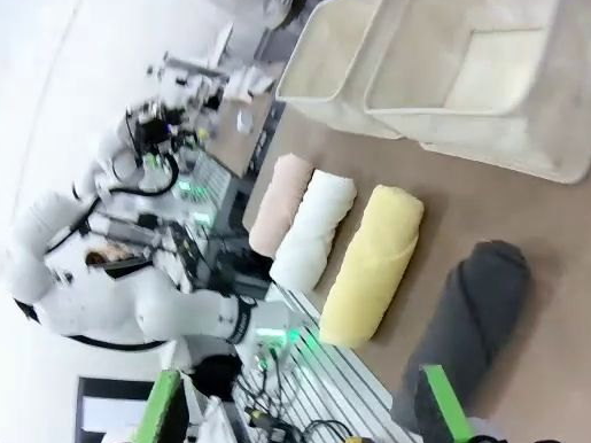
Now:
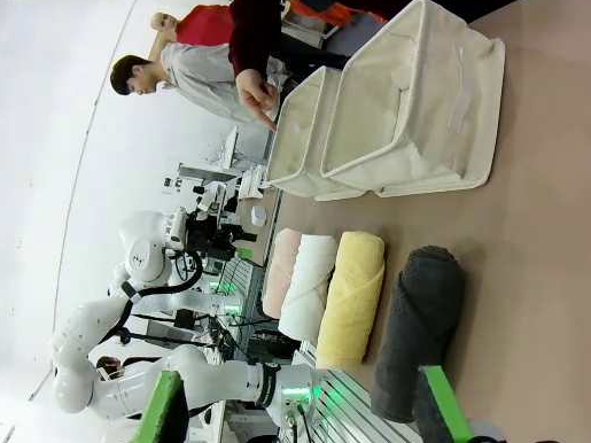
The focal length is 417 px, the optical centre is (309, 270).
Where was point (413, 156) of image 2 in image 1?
[515, 130]
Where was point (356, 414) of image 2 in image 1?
[335, 371]
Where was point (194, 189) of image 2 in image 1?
[176, 81]
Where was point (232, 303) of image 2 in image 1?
[203, 212]
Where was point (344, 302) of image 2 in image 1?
[367, 272]
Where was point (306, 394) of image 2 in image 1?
[281, 337]
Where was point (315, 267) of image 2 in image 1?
[326, 213]
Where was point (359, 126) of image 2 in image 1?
[415, 61]
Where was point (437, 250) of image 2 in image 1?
[510, 250]
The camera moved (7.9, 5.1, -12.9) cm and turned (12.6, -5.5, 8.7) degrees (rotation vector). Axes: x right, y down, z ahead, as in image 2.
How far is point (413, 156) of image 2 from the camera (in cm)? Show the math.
Same point in image 1: (515, 130)
Lens distortion: too large to triangulate
Estimated depth ≈ 45.7 cm
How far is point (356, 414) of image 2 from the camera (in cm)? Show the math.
Same point in image 1: (335, 371)
Lens distortion: too large to triangulate
Estimated depth ≈ 91.9 cm
